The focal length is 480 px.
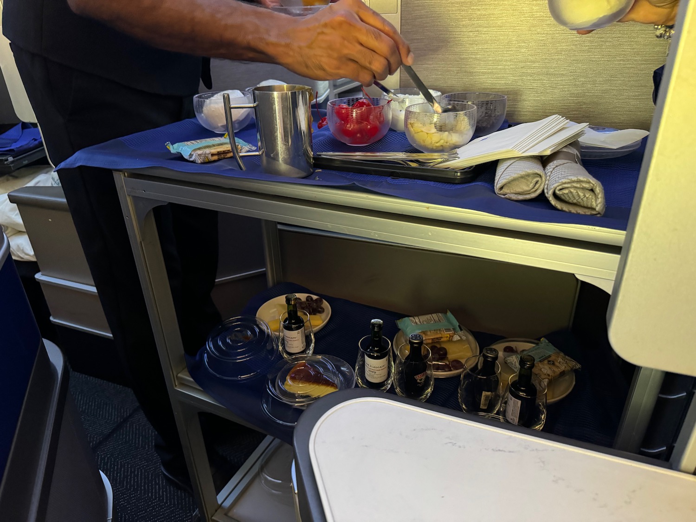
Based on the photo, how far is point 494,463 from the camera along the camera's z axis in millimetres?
371

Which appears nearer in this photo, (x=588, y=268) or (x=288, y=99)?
(x=588, y=268)

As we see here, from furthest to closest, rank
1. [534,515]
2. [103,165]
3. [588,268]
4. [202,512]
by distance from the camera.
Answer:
1. [202,512]
2. [103,165]
3. [588,268]
4. [534,515]

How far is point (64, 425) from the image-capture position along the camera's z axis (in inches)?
35.6

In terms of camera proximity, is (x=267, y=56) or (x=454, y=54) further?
(x=454, y=54)

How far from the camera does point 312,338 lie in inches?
40.8

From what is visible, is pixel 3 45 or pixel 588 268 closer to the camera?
pixel 588 268

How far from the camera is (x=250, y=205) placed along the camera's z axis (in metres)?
0.68

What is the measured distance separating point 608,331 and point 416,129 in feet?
1.56

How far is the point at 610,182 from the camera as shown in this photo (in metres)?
0.60

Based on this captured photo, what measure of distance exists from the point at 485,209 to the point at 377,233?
0.14 m

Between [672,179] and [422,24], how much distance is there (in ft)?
2.98

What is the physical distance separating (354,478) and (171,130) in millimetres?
766

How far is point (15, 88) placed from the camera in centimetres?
144

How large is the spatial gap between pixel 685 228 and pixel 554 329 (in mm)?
952

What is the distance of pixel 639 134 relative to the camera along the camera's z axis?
0.70 meters

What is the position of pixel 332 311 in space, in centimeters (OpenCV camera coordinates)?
(-4, 12, 117)

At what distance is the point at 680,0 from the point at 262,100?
477mm

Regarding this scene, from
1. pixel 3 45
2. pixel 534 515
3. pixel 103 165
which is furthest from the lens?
pixel 3 45

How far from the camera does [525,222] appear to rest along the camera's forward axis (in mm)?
496

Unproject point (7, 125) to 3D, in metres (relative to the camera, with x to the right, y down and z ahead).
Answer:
(-1.52, -0.60, 2.12)

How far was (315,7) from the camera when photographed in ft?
3.30

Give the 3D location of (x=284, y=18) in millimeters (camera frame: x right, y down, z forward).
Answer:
(-103, -396, 775)
